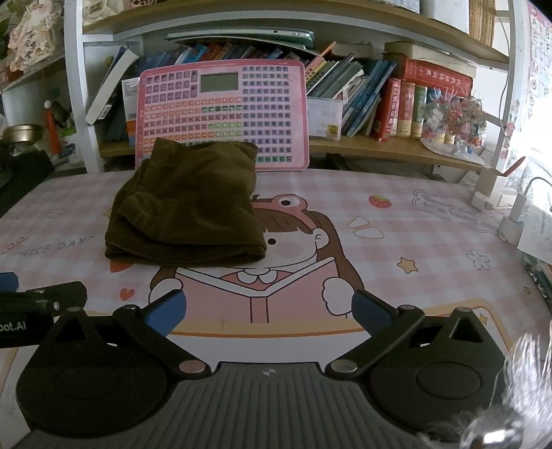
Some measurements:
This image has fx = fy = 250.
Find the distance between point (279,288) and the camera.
232 mm, roughly.
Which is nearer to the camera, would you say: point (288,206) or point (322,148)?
Point (288,206), it seems.
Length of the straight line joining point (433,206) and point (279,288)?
Roughly 306 mm.
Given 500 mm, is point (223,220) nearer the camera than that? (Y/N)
Y
